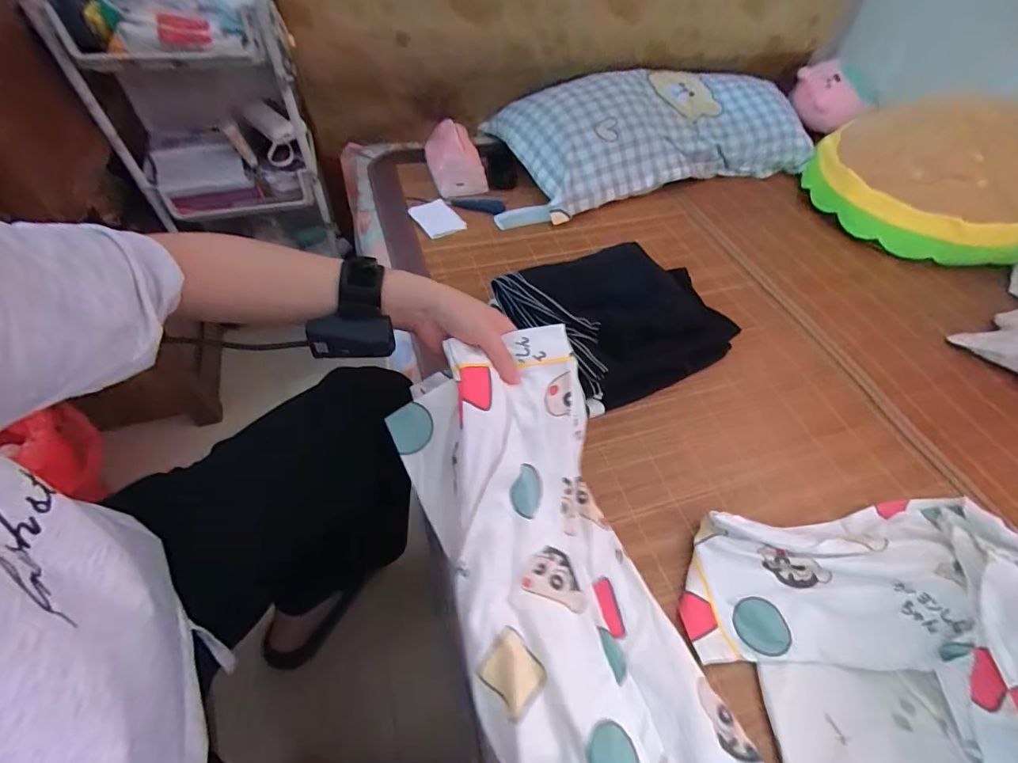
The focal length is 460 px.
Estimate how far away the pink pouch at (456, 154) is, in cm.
85.8
